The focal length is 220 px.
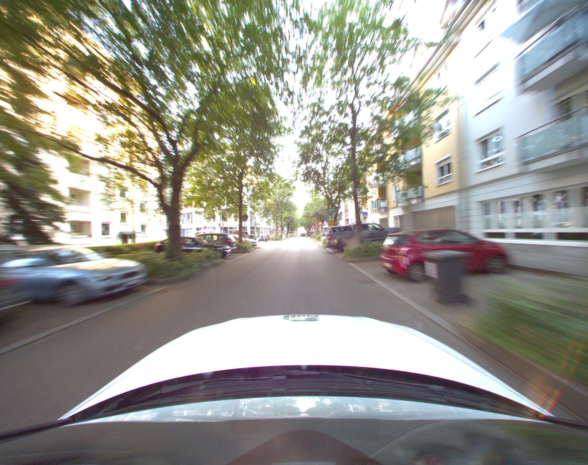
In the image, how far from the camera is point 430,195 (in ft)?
49.7

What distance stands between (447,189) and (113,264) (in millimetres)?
16277

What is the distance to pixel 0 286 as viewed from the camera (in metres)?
3.58

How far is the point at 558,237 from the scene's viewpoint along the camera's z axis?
1151 cm

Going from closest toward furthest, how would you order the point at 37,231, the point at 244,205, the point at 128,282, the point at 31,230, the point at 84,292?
the point at 84,292, the point at 128,282, the point at 31,230, the point at 37,231, the point at 244,205

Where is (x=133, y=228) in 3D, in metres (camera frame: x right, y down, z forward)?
(-19.17, -0.26, 25.62)

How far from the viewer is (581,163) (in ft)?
22.7

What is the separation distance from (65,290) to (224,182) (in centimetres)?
1124

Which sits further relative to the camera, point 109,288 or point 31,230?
point 31,230

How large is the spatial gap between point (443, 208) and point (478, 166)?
11.3ft

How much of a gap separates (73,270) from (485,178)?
51.6 feet

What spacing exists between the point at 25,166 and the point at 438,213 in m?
23.5

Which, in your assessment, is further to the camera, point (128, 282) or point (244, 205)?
point (244, 205)

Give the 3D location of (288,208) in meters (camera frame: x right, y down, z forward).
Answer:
(-1.96, -4.46, 44.00)

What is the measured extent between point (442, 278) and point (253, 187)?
20019 mm

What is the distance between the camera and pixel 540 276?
291cm

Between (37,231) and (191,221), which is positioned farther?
(191,221)

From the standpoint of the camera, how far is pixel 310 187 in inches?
971

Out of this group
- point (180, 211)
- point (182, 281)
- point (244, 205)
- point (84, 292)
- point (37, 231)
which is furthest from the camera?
point (244, 205)

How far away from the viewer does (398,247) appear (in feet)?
21.6

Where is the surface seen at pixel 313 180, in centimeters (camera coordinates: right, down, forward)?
(79, -252, 1119)

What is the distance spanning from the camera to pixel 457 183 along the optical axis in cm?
1252

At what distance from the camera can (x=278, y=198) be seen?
43684 millimetres
